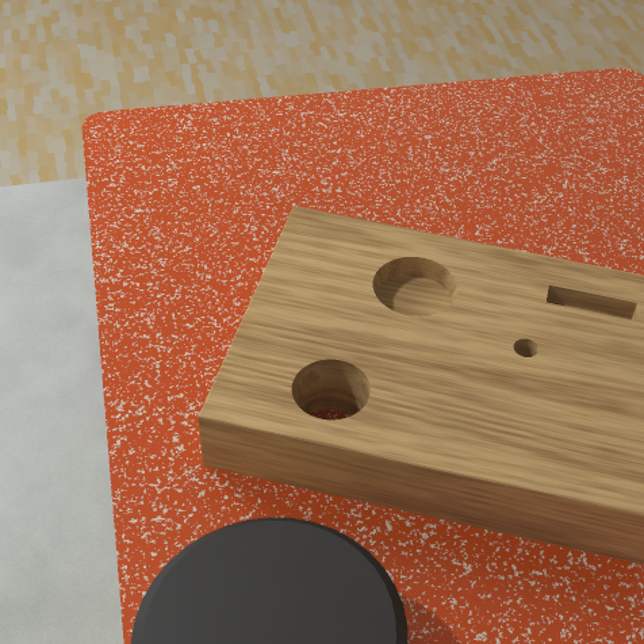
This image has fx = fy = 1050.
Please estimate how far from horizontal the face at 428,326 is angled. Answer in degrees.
0

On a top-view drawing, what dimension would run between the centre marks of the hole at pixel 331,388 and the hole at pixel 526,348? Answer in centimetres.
8.0

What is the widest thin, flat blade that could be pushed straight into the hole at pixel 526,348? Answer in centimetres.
1.0

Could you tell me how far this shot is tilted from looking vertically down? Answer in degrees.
43

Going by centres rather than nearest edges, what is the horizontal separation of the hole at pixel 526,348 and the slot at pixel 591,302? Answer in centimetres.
4.0

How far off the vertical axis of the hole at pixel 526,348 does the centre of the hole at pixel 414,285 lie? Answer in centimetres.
5.4

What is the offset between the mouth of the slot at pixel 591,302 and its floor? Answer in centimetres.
0.9

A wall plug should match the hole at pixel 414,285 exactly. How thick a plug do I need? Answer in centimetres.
3.5

